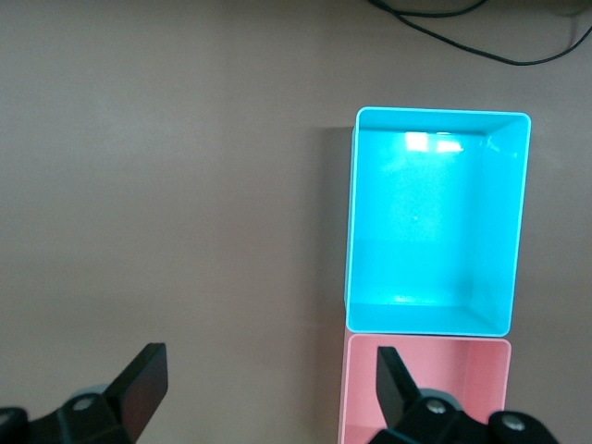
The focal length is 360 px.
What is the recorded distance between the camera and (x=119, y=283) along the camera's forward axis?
2.014 feet

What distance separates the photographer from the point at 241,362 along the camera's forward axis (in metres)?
0.63

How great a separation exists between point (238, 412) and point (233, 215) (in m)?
0.35

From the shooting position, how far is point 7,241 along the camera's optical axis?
1.992ft

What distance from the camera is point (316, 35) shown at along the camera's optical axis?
57.1 cm

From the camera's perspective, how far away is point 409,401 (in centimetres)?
11.2

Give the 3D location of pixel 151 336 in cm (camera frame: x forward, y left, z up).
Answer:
(62.3, 25.7, -19.7)

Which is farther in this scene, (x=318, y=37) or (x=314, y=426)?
(x=314, y=426)

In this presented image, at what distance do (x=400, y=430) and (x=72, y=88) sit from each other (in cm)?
68.7

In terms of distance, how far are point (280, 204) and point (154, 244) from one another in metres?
0.23

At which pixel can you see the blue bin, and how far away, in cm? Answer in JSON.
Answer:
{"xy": [435, 223], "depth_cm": 60.2}

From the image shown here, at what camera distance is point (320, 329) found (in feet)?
2.03

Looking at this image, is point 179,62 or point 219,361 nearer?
point 179,62

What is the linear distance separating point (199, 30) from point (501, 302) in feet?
2.08

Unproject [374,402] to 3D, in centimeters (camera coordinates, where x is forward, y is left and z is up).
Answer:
(63.0, -13.4, -31.8)

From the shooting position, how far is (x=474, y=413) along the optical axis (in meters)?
0.60

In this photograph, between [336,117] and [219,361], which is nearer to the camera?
[336,117]

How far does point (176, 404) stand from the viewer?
63.6 centimetres
